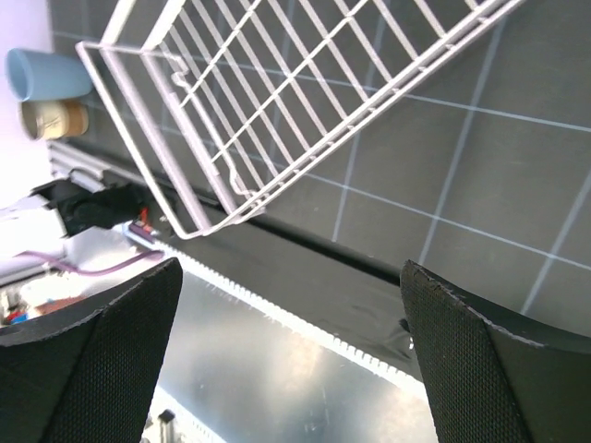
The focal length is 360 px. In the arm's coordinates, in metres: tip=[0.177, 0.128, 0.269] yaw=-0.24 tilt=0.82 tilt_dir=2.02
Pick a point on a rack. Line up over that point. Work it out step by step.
Rack: pixel (226, 108)
Going straight down, the gripper lands at: (440, 181)
Error right in the image ≈ -0.279 m
Error up in the image ≈ 0.070 m
Image right, in the arm's axes = (cos(yaw), sin(yaw)) = (cos(-0.24), sin(-0.24)) = (0.971, -0.238)
Image up, in the arm's axes = (-sin(yaw), cos(yaw)) = (0.238, 0.971)
Move = error right · image right + error up · image up = -0.279 · (0.971, -0.238) + 0.070 · (0.238, 0.971) = (-0.254, 0.134) m
New position = tip + move = (0.177, 0.128) + (-0.254, 0.134) = (-0.077, 0.262) m
Distance to move = √((-0.254)² + 0.134²) = 0.287 m
Lined up already (within 0.02 m)? 0.287 ≥ 0.02, so no
